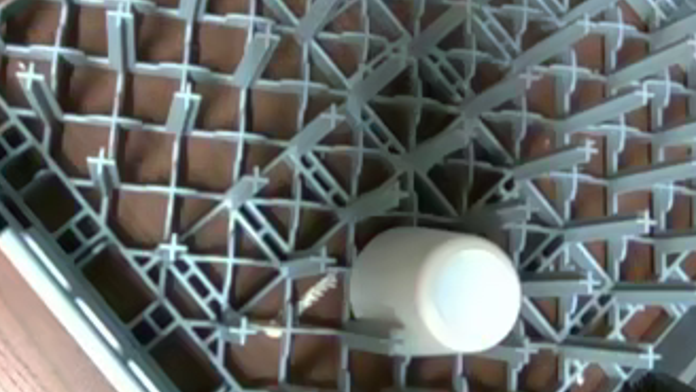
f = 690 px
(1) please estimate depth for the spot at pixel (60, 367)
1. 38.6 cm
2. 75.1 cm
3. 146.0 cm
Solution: 1.
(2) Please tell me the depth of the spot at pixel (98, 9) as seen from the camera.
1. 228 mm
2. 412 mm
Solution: 2.
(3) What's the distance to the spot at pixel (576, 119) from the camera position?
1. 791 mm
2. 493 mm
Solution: 2.
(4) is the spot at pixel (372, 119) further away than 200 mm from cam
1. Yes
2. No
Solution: 1.
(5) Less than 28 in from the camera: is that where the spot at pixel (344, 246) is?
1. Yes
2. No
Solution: 1.
